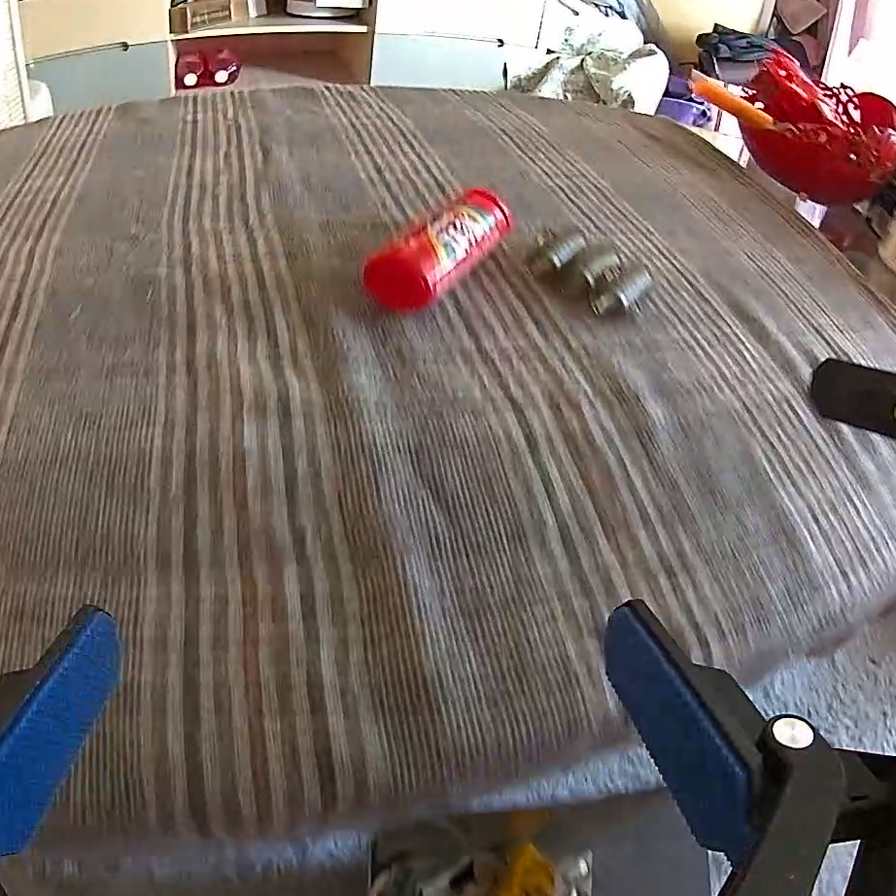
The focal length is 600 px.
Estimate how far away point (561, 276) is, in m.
0.288
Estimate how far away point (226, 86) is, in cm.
135.4
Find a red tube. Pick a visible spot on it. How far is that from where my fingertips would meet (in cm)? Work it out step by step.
Where the fingertips would meet: at (365, 597), depth ≈ 13.1 cm
Red tube: at (437, 251), depth ≈ 24.7 cm
Ahead = object depth - fingertip depth = 24.7 - 13.1 = 11.6 cm
Right of the fingertips ≈ 3.1 cm
Down from the fingertips ≈ -11.6 cm
Straight-line distance = √(ahead² + right² + down²) = √(11.6² + 3.1² + (-11.6)²) = 16.7 cm
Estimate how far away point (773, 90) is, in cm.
45.2
